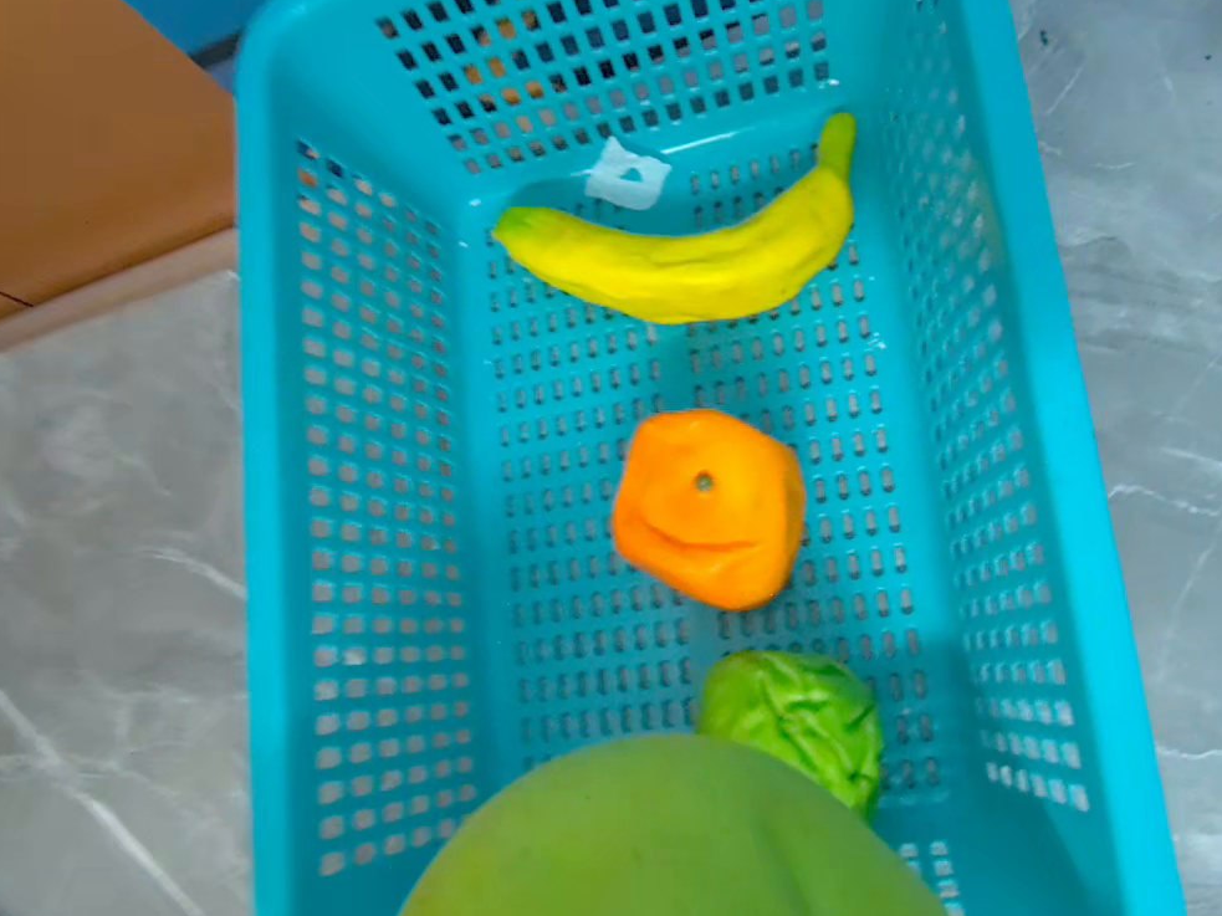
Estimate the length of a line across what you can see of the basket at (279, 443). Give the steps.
Real size: about 26.5 cm
Edges: (245, 443), (1091, 425)
Size in pixels = sqrt((1091 - 245)^2 + (443 - 425)^2) = 846 px
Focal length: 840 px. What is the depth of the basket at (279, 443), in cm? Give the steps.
Distance from the camera = focal length * real size / size in pixels = 840 * 26.5 / 846 = 26.3 cm
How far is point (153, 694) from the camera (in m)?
0.41
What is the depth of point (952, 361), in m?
0.29
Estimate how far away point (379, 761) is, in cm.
30.2
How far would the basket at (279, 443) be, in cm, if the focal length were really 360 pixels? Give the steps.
Distance from the camera = focal length * real size / size in pixels = 360 * 26.5 / 846 = 11.3 cm
